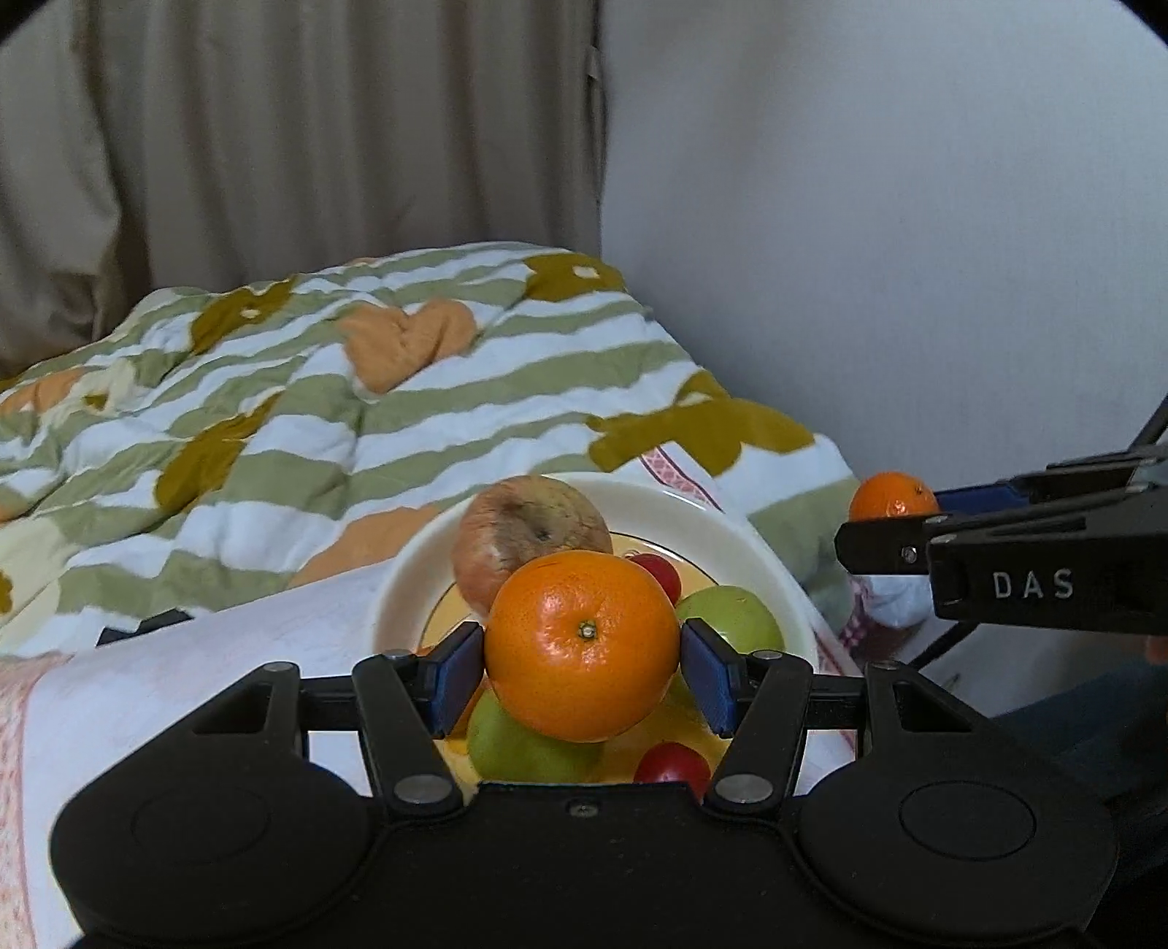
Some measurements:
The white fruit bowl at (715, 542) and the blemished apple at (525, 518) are 107 mm apart.
